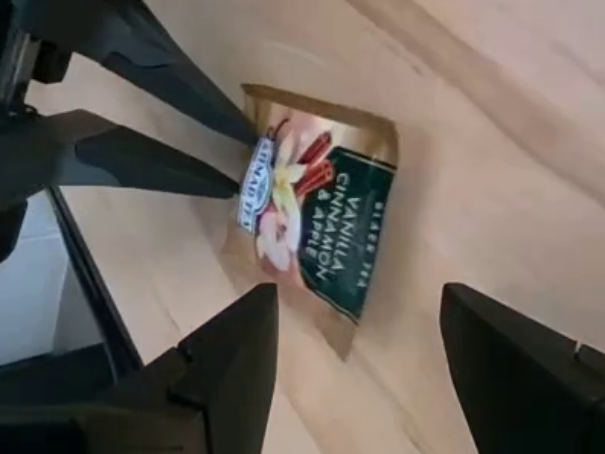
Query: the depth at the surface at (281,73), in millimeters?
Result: 161
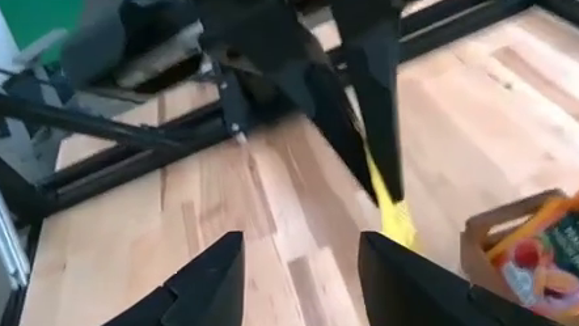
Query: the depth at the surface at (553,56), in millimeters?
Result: 491
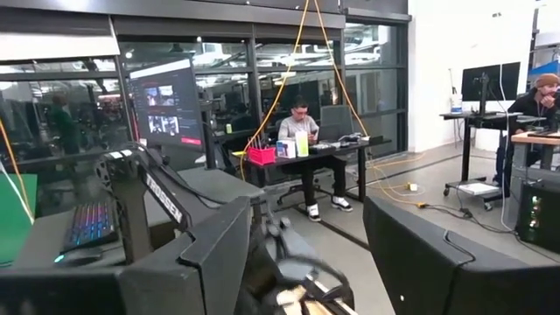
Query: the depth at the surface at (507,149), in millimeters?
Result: 2820
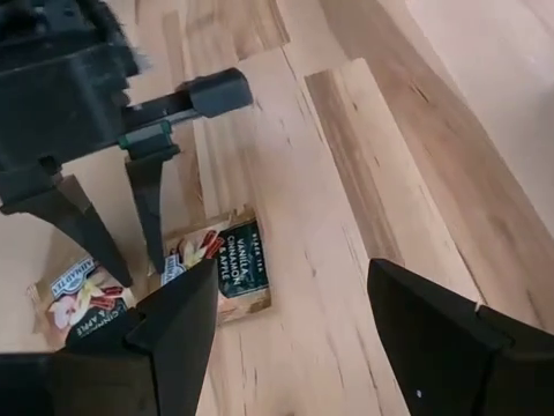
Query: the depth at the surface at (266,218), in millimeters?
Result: 228
